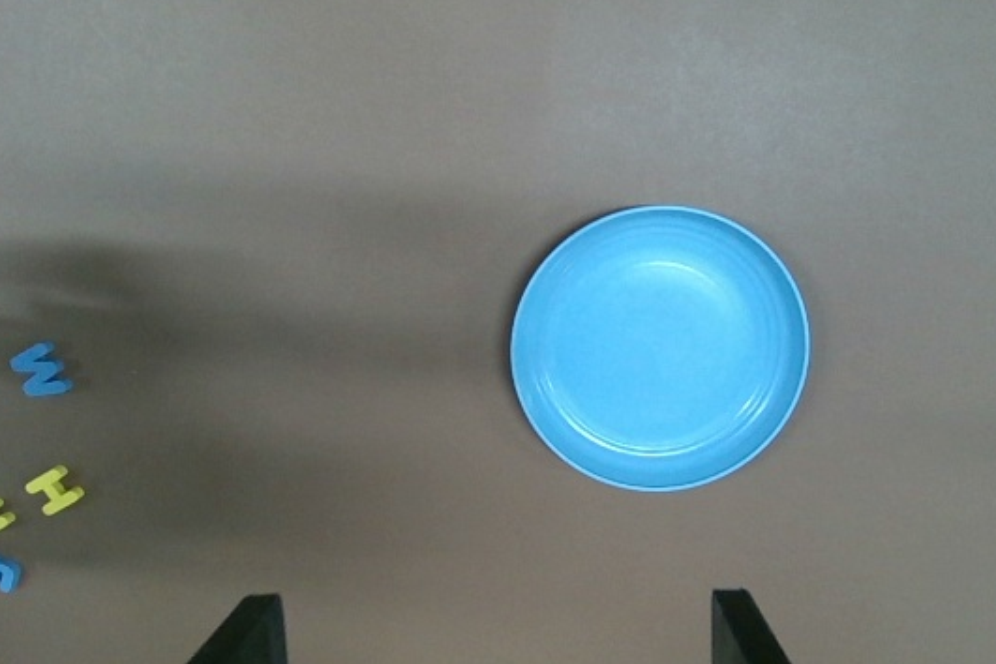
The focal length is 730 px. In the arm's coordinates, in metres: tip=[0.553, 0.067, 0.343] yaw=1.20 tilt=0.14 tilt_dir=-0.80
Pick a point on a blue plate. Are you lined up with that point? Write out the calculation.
Blue plate: pixel (663, 332)
Spot straight below the gripper: (555, 305)
Offset right in the picture ≈ 0.073 m
Offset up in the picture ≈ -0.021 m
Picture right, in the arm's axes = (cos(yaw), sin(yaw)) = (cos(1.20), sin(1.20)) = (0.362, 0.932)
Picture up, in the arm's axes = (-sin(yaw), cos(yaw)) = (-0.932, 0.362)
Move = offset right × picture right + offset up × picture up = 0.073 × (0.362, 0.932) + (-0.021) × (-0.932, 0.362) = (0.046, 0.060) m
Goal = tip + move = (0.553, 0.067) + (0.046, 0.060) = (0.599, 0.127) m
Length of the move = √(0.046² + 0.060²) = 0.076 m
Lined up (within 0.02 m)? 0.076 ≥ 0.02, so no
